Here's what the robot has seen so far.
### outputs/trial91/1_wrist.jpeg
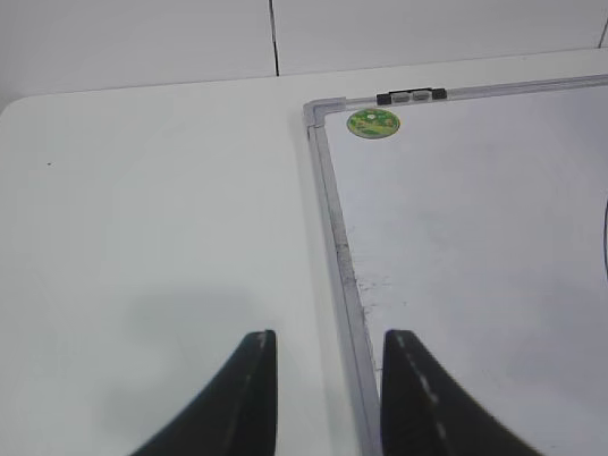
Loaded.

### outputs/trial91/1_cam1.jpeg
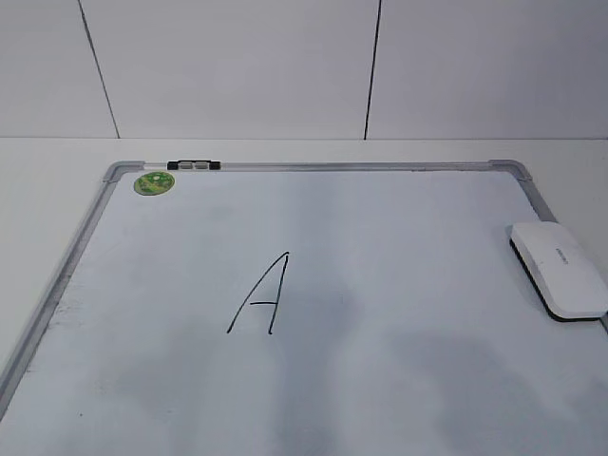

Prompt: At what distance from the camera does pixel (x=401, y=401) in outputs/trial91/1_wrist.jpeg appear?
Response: 96 mm

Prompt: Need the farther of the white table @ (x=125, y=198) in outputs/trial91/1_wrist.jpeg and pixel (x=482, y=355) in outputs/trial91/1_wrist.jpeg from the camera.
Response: the white table @ (x=125, y=198) in outputs/trial91/1_wrist.jpeg

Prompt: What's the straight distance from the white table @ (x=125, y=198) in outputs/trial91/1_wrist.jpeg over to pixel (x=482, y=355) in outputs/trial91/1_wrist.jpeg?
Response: 333 mm

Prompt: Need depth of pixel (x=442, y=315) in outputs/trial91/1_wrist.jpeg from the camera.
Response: 398 mm

